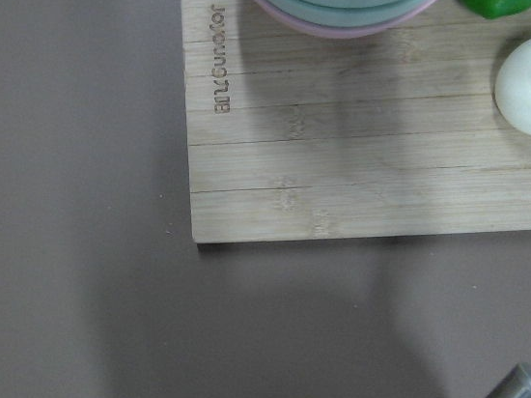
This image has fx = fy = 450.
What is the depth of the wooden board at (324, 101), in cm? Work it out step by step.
Physical size ≈ 19.5 cm
Opposite edges: (186, 101), (492, 101)
Size in pixels = 492 − 186 = 306 px
Depth = focal length × physical size / size in pixels = 450 × 19.5 / 306 = 28.7 cm
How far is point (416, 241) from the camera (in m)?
0.292
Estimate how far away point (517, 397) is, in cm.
17.1
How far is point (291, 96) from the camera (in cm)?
28.8
